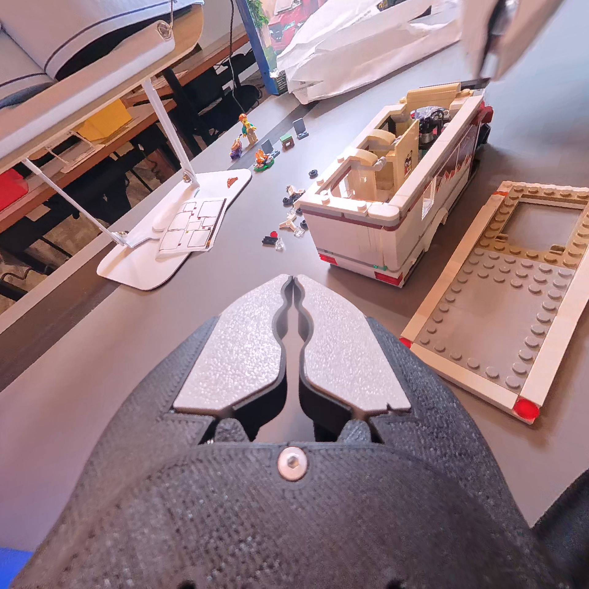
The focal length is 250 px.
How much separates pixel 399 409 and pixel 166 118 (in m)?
0.384

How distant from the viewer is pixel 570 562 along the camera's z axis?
0.257ft

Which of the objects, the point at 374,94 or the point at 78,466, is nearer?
the point at 78,466

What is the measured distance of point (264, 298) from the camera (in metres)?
0.106

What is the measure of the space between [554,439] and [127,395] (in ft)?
0.879

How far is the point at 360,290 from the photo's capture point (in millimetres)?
182

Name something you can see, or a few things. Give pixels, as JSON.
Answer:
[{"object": "grey tabletop", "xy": [223, 302]}]

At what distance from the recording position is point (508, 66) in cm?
17.8

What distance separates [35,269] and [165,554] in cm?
207.6

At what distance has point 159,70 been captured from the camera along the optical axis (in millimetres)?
251

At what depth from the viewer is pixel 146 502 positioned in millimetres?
44

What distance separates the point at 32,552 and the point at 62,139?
65.98 inches

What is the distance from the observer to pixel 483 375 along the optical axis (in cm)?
12.2

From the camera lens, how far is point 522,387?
0.113 meters

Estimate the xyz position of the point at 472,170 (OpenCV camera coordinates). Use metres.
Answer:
(0.148, -0.104, 0.206)

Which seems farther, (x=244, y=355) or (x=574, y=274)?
(x=574, y=274)

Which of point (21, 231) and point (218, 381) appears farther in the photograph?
point (21, 231)

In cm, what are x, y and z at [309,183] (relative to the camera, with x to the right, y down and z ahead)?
(1.8, -13.0, 29.0)
